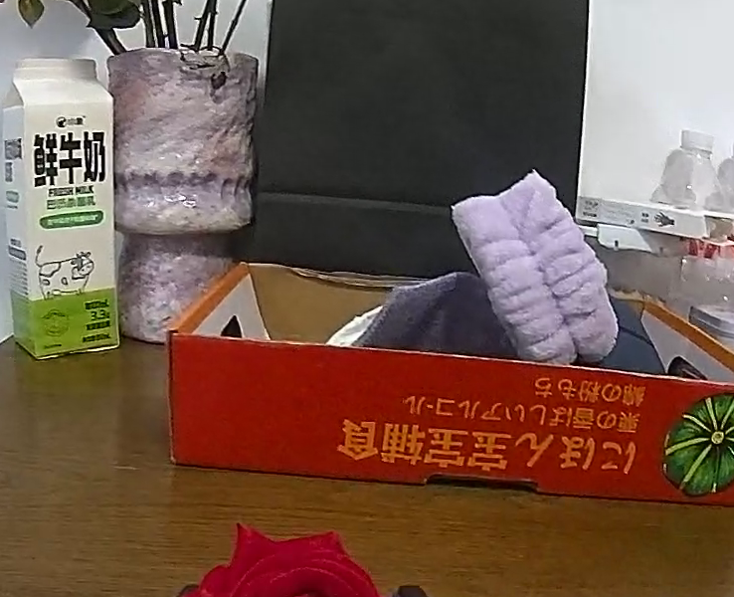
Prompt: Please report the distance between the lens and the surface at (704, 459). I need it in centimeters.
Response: 36.4

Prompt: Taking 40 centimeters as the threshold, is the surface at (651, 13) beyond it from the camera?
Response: yes

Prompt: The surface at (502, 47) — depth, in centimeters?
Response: 56.1

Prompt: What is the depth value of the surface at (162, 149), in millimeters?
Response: 552

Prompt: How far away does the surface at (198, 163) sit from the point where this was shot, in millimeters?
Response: 560

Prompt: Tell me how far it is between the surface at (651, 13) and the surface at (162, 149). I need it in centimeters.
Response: 48.8

